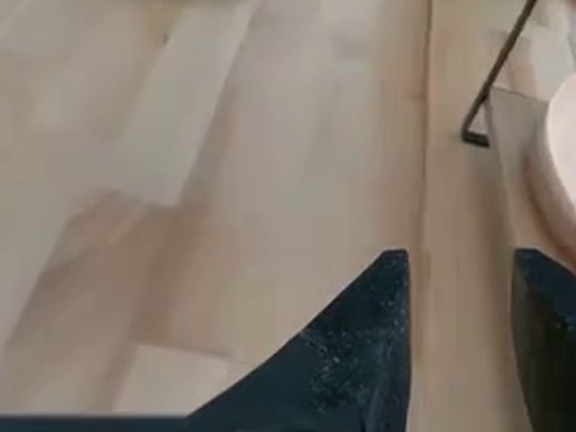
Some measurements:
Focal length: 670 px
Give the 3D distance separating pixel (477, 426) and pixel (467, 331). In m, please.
0.052 m
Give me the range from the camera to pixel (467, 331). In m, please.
0.356 m
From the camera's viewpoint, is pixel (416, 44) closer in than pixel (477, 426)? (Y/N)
N
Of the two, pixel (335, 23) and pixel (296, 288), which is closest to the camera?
pixel (296, 288)
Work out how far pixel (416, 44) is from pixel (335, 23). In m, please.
0.066 m
